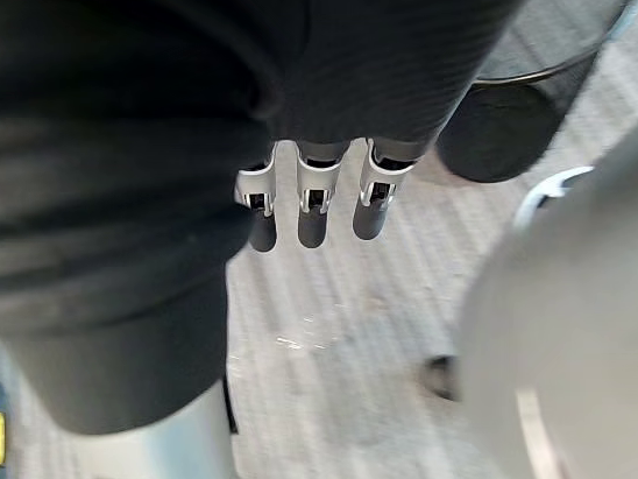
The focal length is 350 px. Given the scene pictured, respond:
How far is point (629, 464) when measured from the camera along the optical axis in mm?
92

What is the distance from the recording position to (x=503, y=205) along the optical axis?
572mm

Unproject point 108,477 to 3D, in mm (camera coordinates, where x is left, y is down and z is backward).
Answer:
(36, 41, -56)

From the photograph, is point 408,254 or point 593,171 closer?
point 593,171

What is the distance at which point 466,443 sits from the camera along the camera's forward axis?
50.2 centimetres

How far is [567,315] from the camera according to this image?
112mm

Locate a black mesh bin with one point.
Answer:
(548, 50)

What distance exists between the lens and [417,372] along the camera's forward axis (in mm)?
548

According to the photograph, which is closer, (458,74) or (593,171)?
(458,74)

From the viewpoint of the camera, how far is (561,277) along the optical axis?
4.55 inches

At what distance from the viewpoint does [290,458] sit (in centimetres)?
57.7

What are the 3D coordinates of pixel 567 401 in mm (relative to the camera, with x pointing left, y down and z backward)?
(-75, 49, -109)

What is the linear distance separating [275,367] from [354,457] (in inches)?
7.74

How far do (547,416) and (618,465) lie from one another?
22mm

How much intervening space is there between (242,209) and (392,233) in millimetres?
574

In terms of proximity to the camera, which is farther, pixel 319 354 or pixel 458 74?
pixel 319 354

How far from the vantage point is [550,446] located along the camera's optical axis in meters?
0.113

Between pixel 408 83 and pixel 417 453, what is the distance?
0.582m
